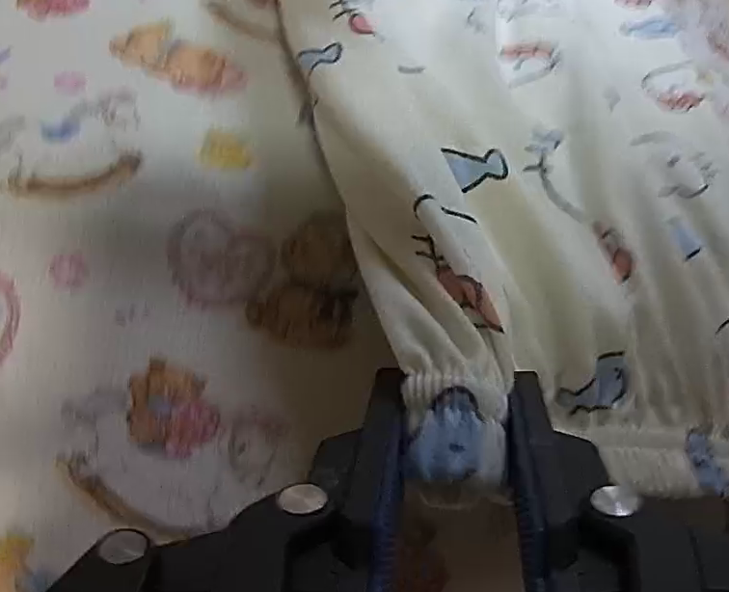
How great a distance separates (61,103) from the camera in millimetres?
157

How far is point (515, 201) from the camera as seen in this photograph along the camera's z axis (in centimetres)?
16.1

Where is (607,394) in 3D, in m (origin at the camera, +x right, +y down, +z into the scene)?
(0.060, 0.026, 0.139)

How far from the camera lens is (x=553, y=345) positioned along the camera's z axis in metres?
0.14

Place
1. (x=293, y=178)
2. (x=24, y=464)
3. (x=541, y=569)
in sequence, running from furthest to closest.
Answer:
(x=293, y=178) > (x=24, y=464) > (x=541, y=569)

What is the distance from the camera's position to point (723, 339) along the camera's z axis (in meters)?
0.15

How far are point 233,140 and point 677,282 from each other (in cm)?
14.0

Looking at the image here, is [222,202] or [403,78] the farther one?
[403,78]

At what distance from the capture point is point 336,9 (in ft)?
0.64

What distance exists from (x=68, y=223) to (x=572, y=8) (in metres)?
0.26

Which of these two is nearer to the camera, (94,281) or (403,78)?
(94,281)

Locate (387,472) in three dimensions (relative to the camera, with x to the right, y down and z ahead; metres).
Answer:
(0.003, 0.027, 0.088)

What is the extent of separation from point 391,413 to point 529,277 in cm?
6.2

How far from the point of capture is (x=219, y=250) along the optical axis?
6.06 inches

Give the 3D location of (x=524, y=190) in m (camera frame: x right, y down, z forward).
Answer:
(0.046, -0.031, 0.166)

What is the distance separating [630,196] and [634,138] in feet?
0.13

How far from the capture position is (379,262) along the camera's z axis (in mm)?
137

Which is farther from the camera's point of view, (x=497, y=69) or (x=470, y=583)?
(x=497, y=69)

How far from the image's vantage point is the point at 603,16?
0.892 ft

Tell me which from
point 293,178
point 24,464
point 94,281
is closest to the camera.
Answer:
point 24,464

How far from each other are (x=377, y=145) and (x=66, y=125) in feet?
0.30

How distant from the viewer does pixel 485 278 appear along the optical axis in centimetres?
12.8

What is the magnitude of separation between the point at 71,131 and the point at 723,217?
0.22 m
